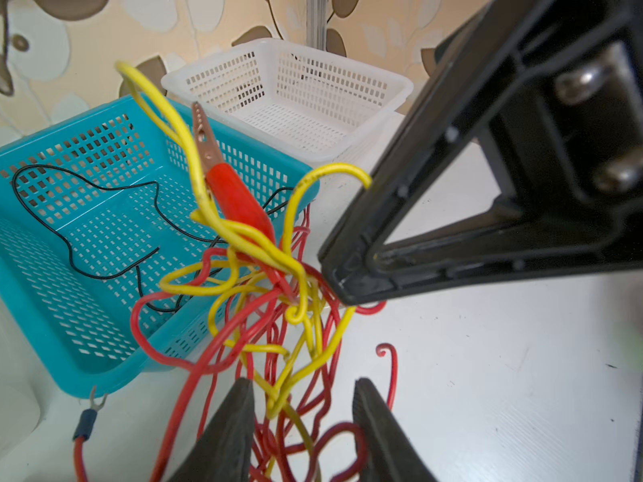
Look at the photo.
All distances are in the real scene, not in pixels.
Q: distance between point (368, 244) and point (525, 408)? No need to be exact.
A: 30 centimetres
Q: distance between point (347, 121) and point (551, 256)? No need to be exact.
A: 50 centimetres
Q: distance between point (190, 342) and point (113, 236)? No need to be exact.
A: 23 centimetres
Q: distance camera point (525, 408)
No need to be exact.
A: 26 centimetres
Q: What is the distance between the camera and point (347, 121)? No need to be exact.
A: 52 centimetres
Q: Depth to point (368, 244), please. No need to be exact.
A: 7 centimetres
